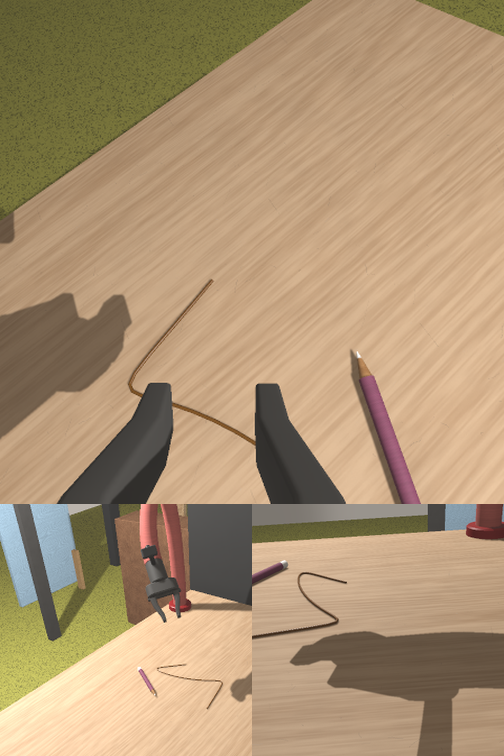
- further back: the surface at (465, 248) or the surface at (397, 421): the surface at (465, 248)
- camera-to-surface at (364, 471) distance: 33.0 centimeters
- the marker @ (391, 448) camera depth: 32.4 centimeters
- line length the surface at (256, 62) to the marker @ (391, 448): 48.0 centimeters
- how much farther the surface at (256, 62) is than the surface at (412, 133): 9.9 centimeters
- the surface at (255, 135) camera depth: 51.7 centimeters
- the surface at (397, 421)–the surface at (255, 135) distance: 33.8 centimeters
